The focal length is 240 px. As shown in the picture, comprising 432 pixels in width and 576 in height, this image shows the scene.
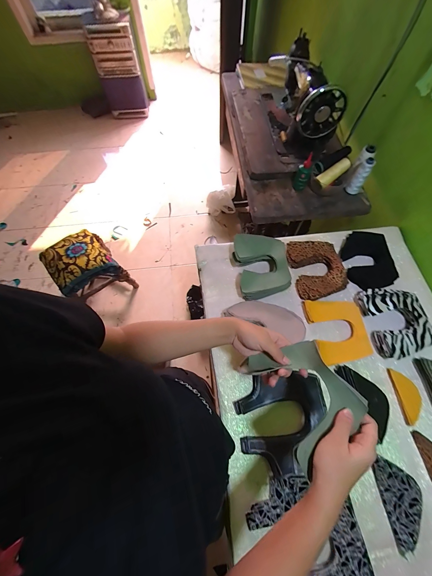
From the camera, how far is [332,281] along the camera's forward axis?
24.55 inches

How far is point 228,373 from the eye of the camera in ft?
1.826

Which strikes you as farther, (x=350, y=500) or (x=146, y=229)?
(x=146, y=229)

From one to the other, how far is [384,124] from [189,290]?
1.076 meters

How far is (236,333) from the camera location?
16.15 inches

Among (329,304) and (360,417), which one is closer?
(360,417)

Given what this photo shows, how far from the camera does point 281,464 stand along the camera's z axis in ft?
1.529

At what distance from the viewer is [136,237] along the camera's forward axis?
5.504ft

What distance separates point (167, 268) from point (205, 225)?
0.426m

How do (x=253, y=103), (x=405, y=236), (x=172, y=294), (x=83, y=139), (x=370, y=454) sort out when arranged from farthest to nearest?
(x=83, y=139) → (x=172, y=294) → (x=253, y=103) → (x=405, y=236) → (x=370, y=454)

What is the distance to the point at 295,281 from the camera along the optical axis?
2.173 ft

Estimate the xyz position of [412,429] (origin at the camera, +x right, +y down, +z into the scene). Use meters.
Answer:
(0.413, 0.299, 0.502)

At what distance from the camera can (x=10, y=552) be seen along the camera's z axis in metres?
0.114

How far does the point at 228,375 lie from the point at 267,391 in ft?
0.303

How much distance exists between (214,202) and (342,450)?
1.564 m

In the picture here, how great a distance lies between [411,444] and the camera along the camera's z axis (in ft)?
1.619

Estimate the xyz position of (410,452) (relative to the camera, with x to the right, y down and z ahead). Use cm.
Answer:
(39.8, 33.7, 48.9)

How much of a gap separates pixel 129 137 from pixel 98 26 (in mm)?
744

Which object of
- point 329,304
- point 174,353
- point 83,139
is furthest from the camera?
point 83,139

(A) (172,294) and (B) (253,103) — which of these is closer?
(B) (253,103)

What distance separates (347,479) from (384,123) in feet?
3.179

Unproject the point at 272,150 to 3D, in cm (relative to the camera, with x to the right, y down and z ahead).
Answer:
(20.3, -49.8, 86.2)

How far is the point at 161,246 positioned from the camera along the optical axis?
161.6 centimetres
